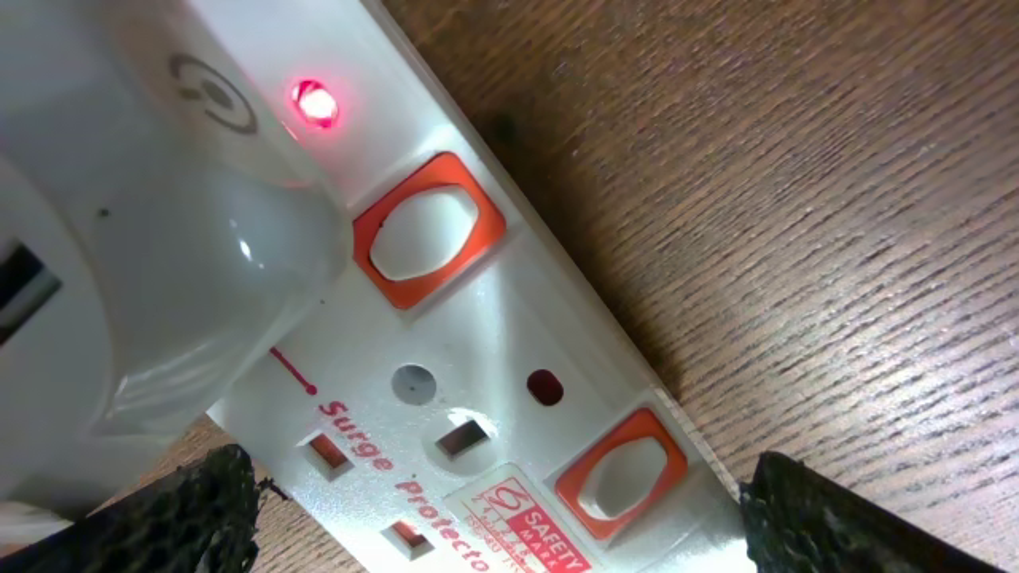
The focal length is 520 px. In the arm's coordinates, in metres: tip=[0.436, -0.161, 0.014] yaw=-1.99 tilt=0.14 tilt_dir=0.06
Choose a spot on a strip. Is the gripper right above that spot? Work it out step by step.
Strip: at (478, 414)
Going straight down, the gripper lands at: (503, 474)
Error right in the picture ~ -0.004 m
Error up in the picture ~ 0.015 m
Picture right, in the arm's axes = (cos(yaw), sin(yaw)) = (cos(-1.99), sin(-1.99)) = (-0.407, -0.913)
Picture up, in the arm's axes = (-sin(yaw), cos(yaw)) = (0.913, -0.407)
Move = error right * picture right + error up * picture up = -0.004 * (-0.407, -0.913) + 0.015 * (0.913, -0.407) = (0.015, -0.002) m
New position = tip + move = (0.436, -0.161) + (0.015, -0.002) = (0.451, -0.163) m
Distance to move = sqrt(0.015**2 + (-0.002)**2) = 0.015 m
Lined up (within 0.02 m)? 0.015 < 0.02, so yes
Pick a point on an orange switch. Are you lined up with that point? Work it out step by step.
Orange switch: at (427, 233)
Going straight down, the gripper lands at: (503, 474)
Error right in the picture ~ -0.011 m
Error up in the picture ~ 0.045 m
Picture right, in the arm's axes = (cos(yaw), sin(yaw)) = (cos(-1.99), sin(-1.99)) = (-0.407, -0.913)
Picture up, in the arm's axes = (-sin(yaw), cos(yaw)) = (0.913, -0.407)
Move = error right * picture right + error up * picture up = -0.011 * (-0.407, -0.913) + 0.045 * (0.913, -0.407) = (0.046, -0.008) m
New position = tip + move = (0.436, -0.161) + (0.046, -0.008) = (0.482, -0.169) m
Distance to move = sqrt(0.046**2 + (-0.008)**2) = 0.047 m
Lined up (within 0.02 m)? 0.047 >= 0.02, so no
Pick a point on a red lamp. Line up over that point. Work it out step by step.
Red lamp: at (314, 104)
Going straight down, the gripper lands at: (503, 474)
Error right in the picture ~ -0.026 m
Error up in the picture ~ 0.064 m
Picture right, in the arm's axes = (cos(yaw), sin(yaw)) = (cos(-1.99), sin(-1.99)) = (-0.407, -0.913)
Picture up, in the arm's axes = (-sin(yaw), cos(yaw)) = (0.913, -0.407)
Move = error right * picture right + error up * picture up = -0.026 * (-0.407, -0.913) + 0.064 * (0.913, -0.407) = (0.069, -0.002) m
New position = tip + move = (0.436, -0.161) + (0.069, -0.002) = (0.505, -0.163) m
Distance to move = sqrt(0.069**2 + (-0.002)**2) = 0.069 m
Lined up to begin with (within 0.02 m)? 0.069 >= 0.02, so no
